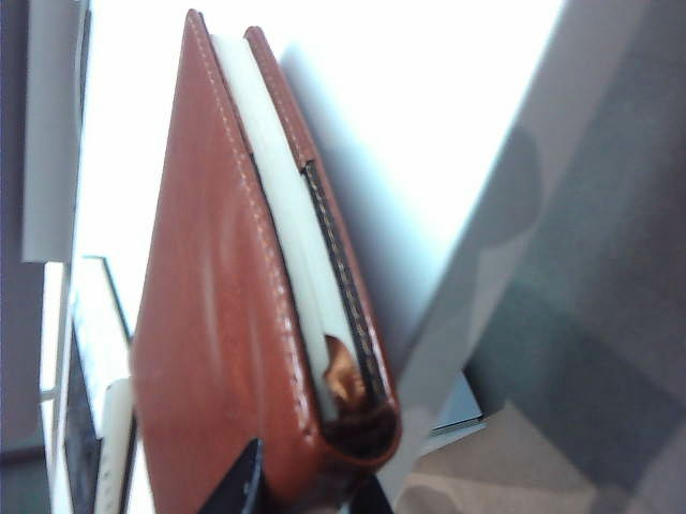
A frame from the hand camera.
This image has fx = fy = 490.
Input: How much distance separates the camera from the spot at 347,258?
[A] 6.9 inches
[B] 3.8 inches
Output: [B] 3.8 inches
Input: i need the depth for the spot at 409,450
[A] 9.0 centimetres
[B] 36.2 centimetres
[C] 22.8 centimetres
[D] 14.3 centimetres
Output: [D] 14.3 centimetres
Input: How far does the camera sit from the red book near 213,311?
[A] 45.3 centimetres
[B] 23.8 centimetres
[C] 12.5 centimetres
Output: [C] 12.5 centimetres
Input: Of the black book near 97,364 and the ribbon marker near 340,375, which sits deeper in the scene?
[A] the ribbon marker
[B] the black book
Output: [B] the black book
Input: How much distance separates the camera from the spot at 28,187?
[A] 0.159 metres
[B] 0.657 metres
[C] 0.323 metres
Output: [B] 0.657 metres
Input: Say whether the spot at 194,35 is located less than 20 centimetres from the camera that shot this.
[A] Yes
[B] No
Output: [A] Yes
